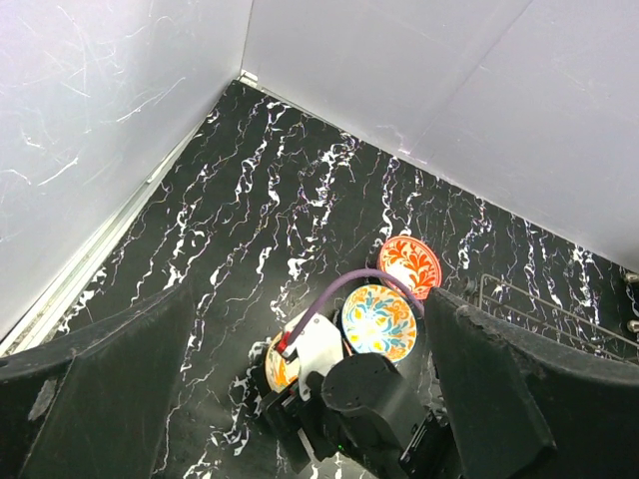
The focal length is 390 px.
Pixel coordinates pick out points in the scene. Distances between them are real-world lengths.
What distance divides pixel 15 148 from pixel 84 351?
389mm

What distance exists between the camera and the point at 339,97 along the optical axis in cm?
79.9

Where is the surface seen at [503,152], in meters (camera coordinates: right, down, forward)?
(0.383, -0.180, 0.778)

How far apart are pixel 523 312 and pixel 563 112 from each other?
0.373 m

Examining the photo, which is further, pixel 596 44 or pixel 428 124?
pixel 428 124

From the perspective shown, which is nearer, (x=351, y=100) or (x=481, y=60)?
(x=481, y=60)

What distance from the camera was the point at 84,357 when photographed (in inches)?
3.12

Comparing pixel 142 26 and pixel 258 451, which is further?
pixel 258 451

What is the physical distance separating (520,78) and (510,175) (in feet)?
0.696

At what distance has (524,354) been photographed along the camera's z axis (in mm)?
79

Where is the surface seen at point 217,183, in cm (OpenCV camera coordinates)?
(-16.4, -10.1, 67.3)

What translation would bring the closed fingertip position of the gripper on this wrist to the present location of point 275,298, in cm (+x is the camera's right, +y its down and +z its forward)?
(-5.6, 6.9, 45.8)

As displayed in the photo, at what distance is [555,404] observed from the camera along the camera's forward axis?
0.067m

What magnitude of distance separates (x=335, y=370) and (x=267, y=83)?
677mm

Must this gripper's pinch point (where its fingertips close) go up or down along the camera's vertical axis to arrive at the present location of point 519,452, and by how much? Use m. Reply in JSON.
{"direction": "down", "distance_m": 0.024}

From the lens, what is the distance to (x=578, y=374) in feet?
0.202

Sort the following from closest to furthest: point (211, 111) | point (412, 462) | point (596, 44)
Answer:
point (412, 462)
point (596, 44)
point (211, 111)

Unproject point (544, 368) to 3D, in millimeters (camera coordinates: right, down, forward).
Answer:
(42, 23, 70)

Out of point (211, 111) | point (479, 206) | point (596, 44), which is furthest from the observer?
point (479, 206)

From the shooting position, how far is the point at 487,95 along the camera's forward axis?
703 mm

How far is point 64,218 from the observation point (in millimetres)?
498

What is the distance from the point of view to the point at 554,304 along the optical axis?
30.77 inches

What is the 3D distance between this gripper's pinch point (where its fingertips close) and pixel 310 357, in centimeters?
24.4

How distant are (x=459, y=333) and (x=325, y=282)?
21.19 inches

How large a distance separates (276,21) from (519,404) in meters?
0.787

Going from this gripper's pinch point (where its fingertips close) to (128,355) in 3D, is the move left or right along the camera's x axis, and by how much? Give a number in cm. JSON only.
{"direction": "left", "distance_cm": 4.5}

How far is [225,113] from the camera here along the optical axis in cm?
75.3
